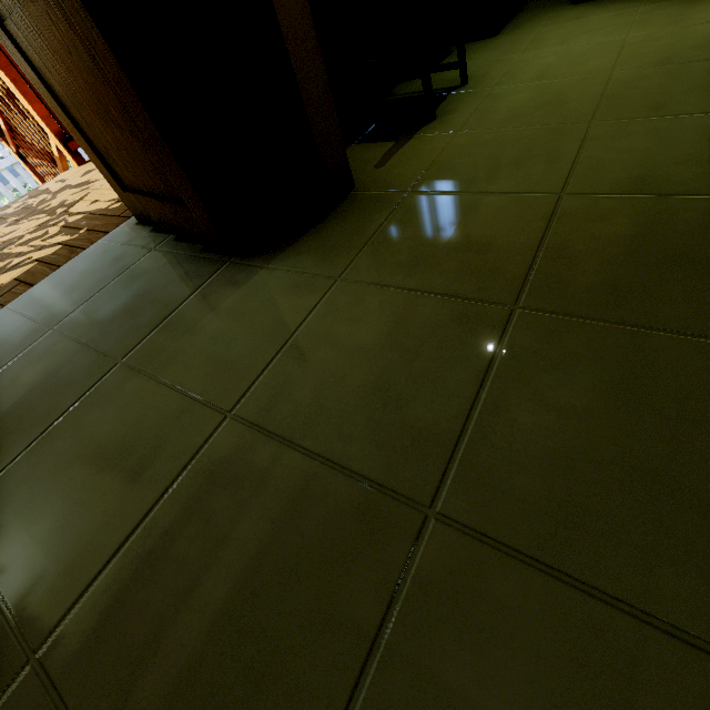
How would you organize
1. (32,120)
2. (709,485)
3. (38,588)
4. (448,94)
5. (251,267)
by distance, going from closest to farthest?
1. (709,485)
2. (38,588)
3. (251,267)
4. (448,94)
5. (32,120)

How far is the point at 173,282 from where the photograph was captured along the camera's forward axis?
1.32 meters

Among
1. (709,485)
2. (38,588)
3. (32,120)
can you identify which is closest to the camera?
(709,485)

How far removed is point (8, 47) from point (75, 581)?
6.03 ft

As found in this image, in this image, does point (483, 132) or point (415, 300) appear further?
point (483, 132)

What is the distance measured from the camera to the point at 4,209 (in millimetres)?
2818

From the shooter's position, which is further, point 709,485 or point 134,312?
point 134,312

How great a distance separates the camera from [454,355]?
77 cm

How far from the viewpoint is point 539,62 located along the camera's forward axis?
1.84 m

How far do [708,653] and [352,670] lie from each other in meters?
0.42

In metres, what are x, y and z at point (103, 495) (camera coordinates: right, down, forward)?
(-0.55, 0.31, 0.77)

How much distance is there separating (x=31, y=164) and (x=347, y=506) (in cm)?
512

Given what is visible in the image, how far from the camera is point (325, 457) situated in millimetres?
695

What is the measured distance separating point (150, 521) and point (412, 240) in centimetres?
98

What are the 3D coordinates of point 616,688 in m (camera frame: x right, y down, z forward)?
(0.30, 0.39, 0.41)

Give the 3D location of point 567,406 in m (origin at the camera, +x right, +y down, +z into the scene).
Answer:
(0.38, 0.09, 0.64)

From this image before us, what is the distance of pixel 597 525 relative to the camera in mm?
514

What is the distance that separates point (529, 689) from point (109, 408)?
1047 mm

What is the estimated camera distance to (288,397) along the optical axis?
2.68 ft

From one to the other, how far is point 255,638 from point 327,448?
1.02ft

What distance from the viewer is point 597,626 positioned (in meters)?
0.45

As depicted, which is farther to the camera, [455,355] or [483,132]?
[483,132]

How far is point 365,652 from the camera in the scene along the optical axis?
49 centimetres
